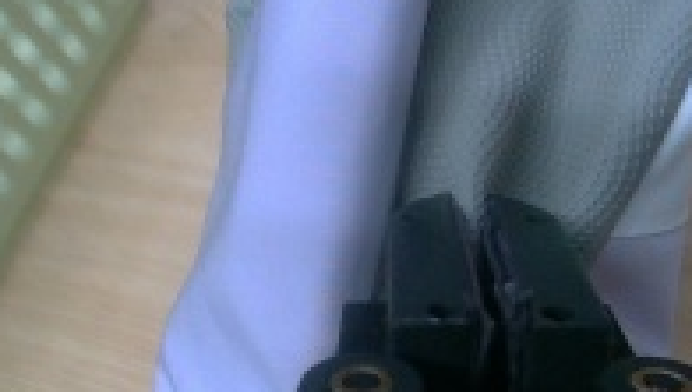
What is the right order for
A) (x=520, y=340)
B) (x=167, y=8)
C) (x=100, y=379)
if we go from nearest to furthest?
(x=520, y=340)
(x=100, y=379)
(x=167, y=8)

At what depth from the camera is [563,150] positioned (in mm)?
102

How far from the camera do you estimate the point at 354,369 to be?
2.77 inches

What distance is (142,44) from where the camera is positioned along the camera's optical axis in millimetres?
318

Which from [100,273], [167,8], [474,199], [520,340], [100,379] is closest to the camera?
[520,340]

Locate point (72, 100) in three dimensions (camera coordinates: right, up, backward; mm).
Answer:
(-103, 36, -298)

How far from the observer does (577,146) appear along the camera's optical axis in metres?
0.10

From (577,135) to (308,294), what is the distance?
0.04 meters

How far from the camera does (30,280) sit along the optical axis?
0.884 ft

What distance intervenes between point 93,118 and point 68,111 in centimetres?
1.1

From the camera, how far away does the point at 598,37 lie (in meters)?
0.10

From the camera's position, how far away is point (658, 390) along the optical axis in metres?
0.07

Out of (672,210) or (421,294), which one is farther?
(672,210)

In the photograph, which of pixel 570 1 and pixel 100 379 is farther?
pixel 100 379

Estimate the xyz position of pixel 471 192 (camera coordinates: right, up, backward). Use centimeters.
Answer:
(1.7, 0.0, -10.0)

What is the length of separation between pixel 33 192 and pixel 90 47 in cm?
6.0

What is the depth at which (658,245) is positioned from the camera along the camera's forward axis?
10.4 centimetres

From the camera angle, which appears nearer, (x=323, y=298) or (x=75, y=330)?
(x=323, y=298)

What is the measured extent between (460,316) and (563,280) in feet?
0.04

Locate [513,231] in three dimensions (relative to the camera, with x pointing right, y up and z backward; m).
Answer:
(0.020, -0.004, -0.092)

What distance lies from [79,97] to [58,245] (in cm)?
6.1

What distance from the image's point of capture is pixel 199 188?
26.2 centimetres

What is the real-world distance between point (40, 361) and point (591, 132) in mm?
205
